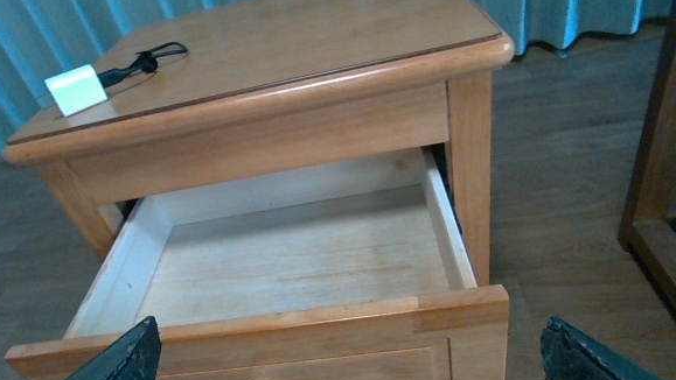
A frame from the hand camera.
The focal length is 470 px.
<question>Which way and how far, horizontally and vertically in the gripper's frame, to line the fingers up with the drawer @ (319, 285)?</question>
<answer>Right by 0.7 centimetres and down by 22.5 centimetres.</answer>
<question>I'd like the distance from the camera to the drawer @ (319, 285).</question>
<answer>~48.0 centimetres.</answer>
